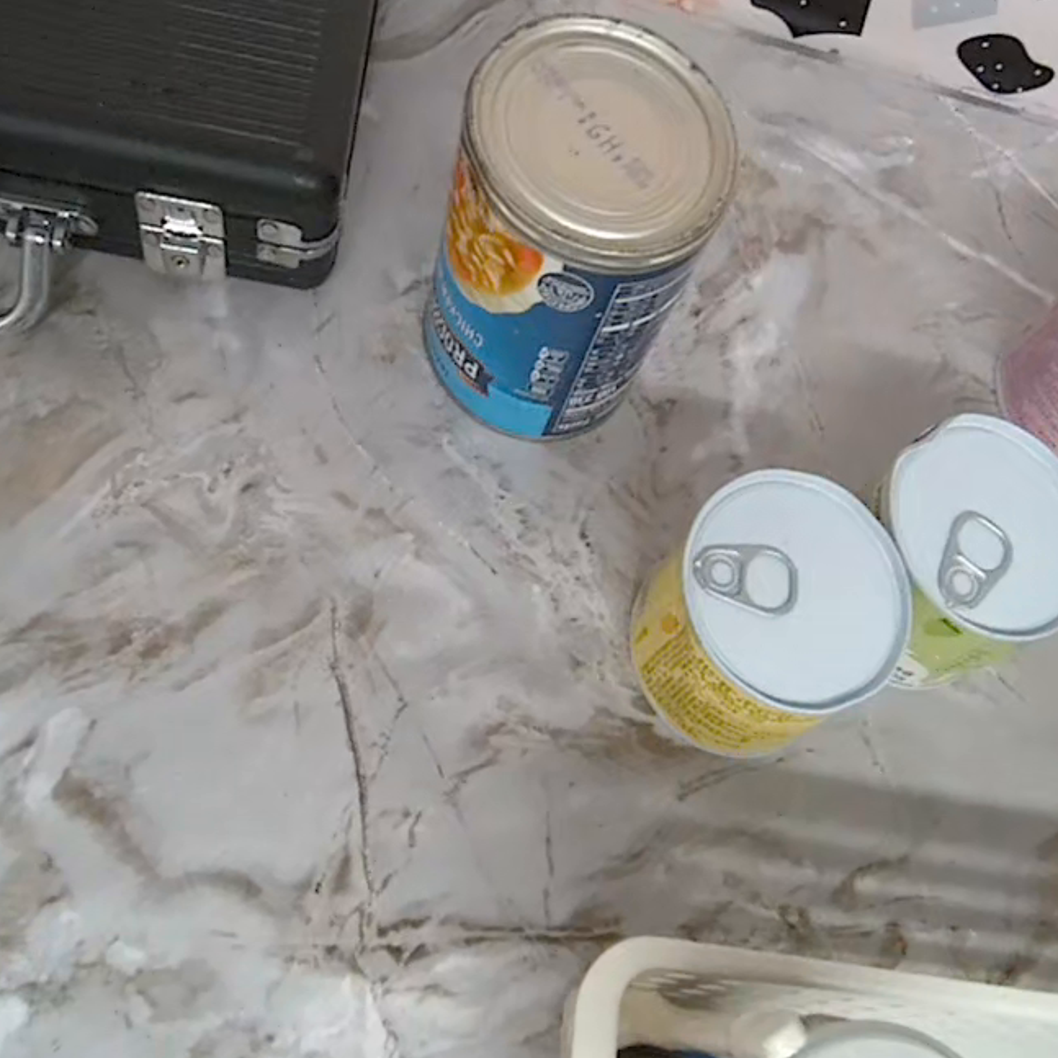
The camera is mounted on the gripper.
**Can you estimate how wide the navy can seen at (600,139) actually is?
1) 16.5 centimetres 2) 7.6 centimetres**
2) 7.6 centimetres

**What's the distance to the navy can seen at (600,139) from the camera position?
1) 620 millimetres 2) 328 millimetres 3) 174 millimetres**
2) 328 millimetres

